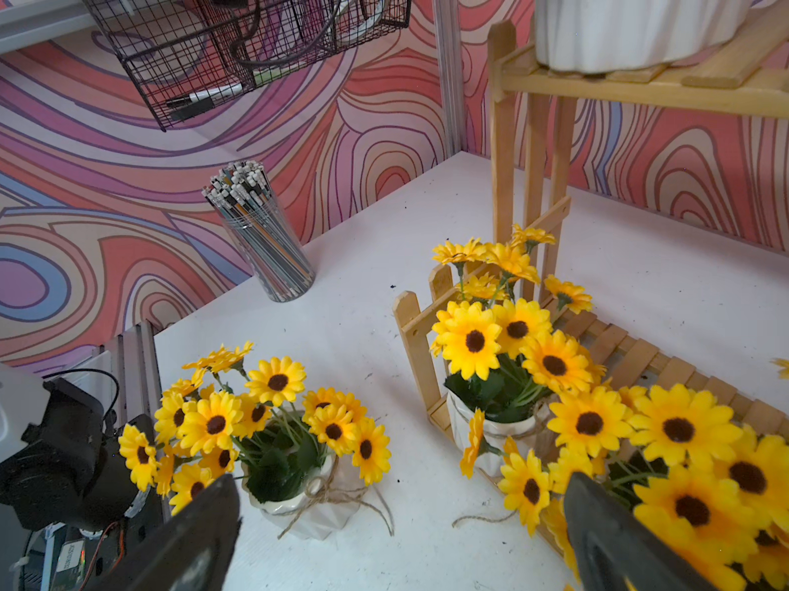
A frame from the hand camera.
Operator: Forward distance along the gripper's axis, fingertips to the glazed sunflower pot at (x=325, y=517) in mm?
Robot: About 114 millimeters
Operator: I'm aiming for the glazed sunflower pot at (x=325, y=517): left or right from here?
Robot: Left
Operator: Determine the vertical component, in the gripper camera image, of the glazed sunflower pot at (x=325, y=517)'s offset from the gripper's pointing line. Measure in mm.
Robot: Down: 194 millimeters
